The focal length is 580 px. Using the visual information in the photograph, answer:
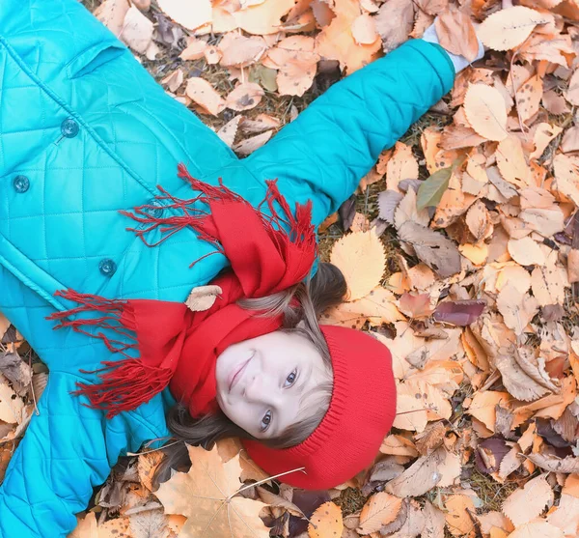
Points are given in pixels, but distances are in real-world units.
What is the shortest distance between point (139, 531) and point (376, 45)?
81.3 inches

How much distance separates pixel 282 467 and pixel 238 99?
1.43 m

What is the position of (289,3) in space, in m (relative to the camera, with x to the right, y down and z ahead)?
(0.00, -1.08, 2.36)

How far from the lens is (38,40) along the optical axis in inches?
72.4

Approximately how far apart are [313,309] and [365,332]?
0.37 meters

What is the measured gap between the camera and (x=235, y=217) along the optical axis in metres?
1.81

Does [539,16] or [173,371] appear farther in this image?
[539,16]

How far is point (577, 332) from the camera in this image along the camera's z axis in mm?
2312

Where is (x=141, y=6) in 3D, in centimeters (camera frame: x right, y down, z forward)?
(-60, -106, 234)

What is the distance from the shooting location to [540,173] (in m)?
2.35

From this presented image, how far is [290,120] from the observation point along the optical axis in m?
2.38

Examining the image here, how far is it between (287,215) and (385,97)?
642mm

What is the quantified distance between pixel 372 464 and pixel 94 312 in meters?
1.18

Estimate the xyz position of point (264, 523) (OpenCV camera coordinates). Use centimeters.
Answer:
(-9, 95, 217)

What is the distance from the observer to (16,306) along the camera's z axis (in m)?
1.93

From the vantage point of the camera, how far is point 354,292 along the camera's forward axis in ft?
7.34

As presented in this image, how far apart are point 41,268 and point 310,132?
3.37ft

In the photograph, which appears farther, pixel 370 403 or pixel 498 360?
pixel 498 360

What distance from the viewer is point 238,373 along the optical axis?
1.78m

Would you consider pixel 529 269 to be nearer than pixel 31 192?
No

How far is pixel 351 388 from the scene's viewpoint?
5.92ft
